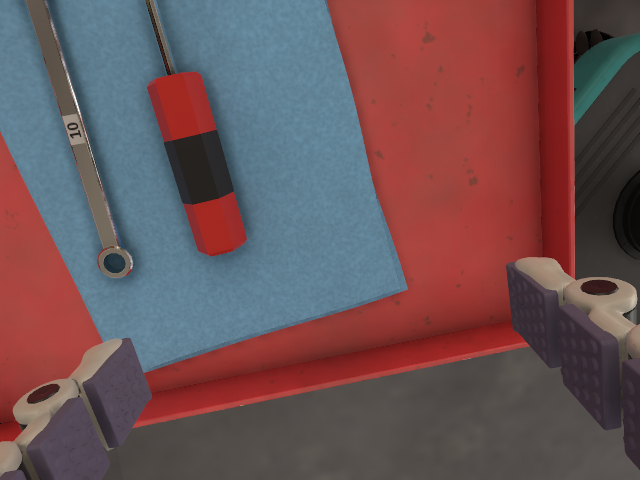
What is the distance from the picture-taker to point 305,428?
1192mm

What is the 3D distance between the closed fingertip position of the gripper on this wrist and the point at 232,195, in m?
0.15

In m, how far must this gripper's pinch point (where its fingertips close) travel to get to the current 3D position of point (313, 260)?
0.16

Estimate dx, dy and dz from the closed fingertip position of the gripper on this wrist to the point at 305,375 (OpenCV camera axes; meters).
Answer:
(-0.010, 0.061, 0.164)

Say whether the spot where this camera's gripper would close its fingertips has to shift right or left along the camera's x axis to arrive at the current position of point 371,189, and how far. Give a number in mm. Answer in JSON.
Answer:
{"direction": "right", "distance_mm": 32}

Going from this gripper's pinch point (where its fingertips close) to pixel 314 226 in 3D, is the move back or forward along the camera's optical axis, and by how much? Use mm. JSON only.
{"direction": "forward", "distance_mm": 152}

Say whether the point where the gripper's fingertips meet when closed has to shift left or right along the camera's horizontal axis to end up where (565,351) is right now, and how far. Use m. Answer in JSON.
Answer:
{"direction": "right", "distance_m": 0.058}

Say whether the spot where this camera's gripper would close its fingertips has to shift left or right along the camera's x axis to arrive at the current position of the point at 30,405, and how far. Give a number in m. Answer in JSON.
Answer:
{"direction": "left", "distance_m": 0.072}

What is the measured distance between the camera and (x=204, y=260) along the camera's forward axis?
29.7cm

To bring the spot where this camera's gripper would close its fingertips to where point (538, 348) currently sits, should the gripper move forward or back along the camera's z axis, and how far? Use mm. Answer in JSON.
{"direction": "back", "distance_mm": 19}

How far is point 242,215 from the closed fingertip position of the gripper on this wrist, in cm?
15.9

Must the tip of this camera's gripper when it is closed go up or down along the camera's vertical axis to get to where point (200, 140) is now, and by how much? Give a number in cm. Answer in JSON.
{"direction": "up", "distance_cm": 8.2}

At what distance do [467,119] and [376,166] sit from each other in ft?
0.21

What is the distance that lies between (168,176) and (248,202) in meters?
0.05

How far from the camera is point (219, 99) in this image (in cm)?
27.3

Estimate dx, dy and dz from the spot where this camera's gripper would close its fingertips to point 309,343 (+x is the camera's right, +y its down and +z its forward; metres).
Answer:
(-0.007, 0.042, 0.176)

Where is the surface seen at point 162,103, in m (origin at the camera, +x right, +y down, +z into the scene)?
(-0.082, -0.071, 0.246)

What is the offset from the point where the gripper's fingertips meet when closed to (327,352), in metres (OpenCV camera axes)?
(0.005, 0.049, 0.179)

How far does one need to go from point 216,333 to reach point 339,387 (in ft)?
3.03

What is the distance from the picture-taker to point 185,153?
0.831 feet
